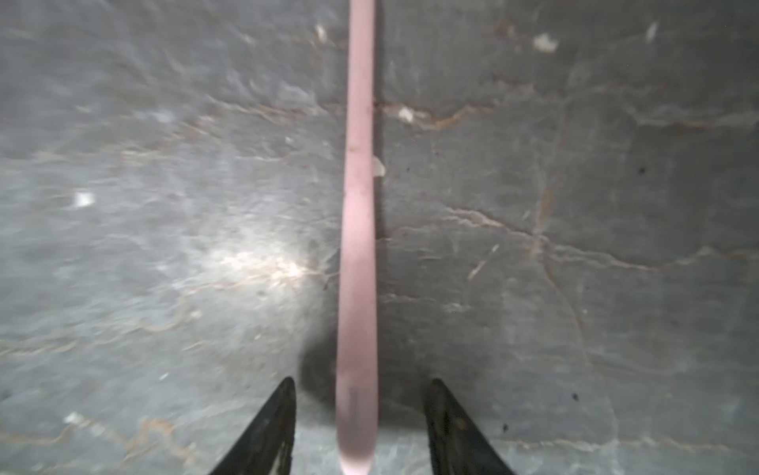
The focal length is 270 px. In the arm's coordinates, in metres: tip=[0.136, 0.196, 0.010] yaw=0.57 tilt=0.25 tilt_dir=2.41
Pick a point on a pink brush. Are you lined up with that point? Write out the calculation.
Pink brush: at (362, 37)
Going straight down, the gripper lands at: (367, 380)
Gap right in the image ≈ -0.003 m
Gap up in the image ≈ 0.105 m
Image right, in the arm's axes = (cos(yaw), sin(yaw)) = (cos(0.57), sin(0.57)) = (0.842, 0.540)
Image up, in the arm's axes = (-sin(yaw), cos(yaw)) = (-0.540, 0.842)
Move = gap right * image right + gap up * image up = -0.003 * (0.842, 0.540) + 0.105 * (-0.540, 0.842) = (-0.059, 0.087) m
New position = tip + move = (0.136, 0.196) + (-0.059, 0.087) = (0.077, 0.283) m
Distance to move = sqrt((-0.059)^2 + 0.087^2) = 0.105 m
Lined up (within 0.02 m)? 0.105 >= 0.02, so no
